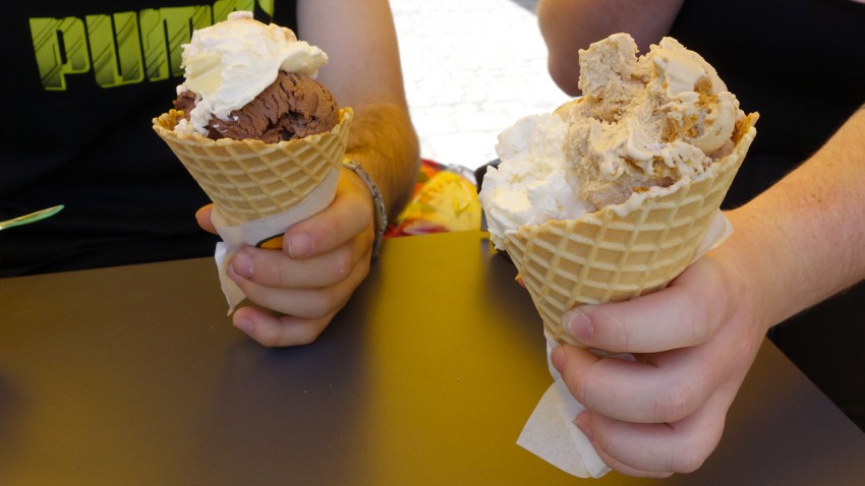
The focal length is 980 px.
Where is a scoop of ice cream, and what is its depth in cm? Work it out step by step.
Pixel: (613, 135)
Edges: (482, 204), (718, 78)
Apparent size = sqrt((718 - 482)^2 + (204 - 78)^2) = 268 px
Actual size: about 9.6 cm
Distance from the camera = focal length * actual size / apparent size = 980 * 9.6 / 268 = 35.1 cm
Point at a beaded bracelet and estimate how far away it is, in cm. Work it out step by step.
Pixel: (375, 200)
Edges: (355, 161), (378, 256)
Apparent size = sqrt((378 - 355)^2 + (256 - 161)^2) = 98 px
Actual size: about 5.5 cm
Distance from the camera = focal length * actual size / apparent size = 980 * 5.5 / 98 = 55.0 cm
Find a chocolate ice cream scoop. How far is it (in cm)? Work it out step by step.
Pixel: (276, 112)
Edges: (176, 108), (337, 106)
Apparent size = sqrt((337 - 176)^2 + (108 - 106)^2) = 161 px
Actual size: about 7.3 cm
Distance from the camera = focal length * actual size / apparent size = 980 * 7.3 / 161 = 44.4 cm
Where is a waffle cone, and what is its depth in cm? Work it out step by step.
Pixel: (622, 243)
Edges: (530, 292), (754, 135)
Apparent size = sqrt((754 - 530)^2 + (292 - 135)^2) = 274 px
Actual size: about 10.1 cm
Distance from the camera = focal length * actual size / apparent size = 980 * 10.1 / 274 = 36.1 cm
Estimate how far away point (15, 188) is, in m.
0.597
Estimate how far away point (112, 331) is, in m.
0.478
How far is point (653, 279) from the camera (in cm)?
37.7
